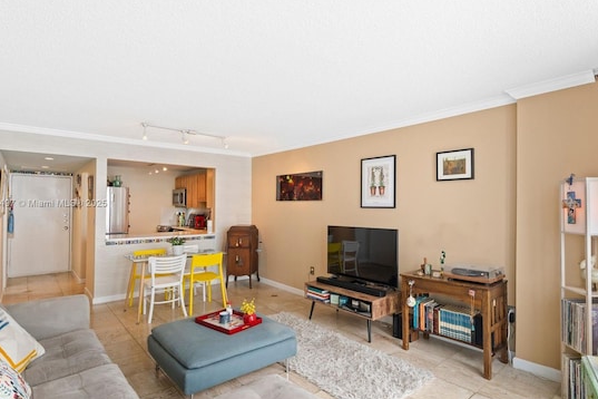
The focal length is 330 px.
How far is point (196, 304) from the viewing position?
4.95 meters

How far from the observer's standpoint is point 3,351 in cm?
203

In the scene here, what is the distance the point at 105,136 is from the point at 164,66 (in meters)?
3.06

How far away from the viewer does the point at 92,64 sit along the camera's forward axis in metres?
2.47

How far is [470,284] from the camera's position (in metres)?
2.80

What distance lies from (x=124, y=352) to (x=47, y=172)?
571 centimetres

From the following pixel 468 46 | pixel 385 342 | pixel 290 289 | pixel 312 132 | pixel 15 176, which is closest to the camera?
pixel 468 46

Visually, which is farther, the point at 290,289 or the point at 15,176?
the point at 15,176

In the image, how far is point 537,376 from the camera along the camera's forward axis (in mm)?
2622

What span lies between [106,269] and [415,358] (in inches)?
177

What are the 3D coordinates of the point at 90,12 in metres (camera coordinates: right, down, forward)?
(-1.07, -0.96, 1.80)

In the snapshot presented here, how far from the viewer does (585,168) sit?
7.95ft

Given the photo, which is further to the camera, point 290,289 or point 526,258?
point 290,289

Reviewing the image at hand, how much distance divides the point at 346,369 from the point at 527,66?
2.79 metres

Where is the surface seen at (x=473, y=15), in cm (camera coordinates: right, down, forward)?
(92, -97, 170)

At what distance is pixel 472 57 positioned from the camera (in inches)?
86.8

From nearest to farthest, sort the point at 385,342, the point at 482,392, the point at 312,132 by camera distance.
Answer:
1. the point at 482,392
2. the point at 385,342
3. the point at 312,132

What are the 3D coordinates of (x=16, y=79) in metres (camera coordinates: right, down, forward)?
(-2.25, -0.95, 2.82)

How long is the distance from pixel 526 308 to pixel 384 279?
138 cm

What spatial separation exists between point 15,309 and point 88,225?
3229 mm

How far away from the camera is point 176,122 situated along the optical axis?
13.5 feet

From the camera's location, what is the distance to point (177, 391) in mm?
2609
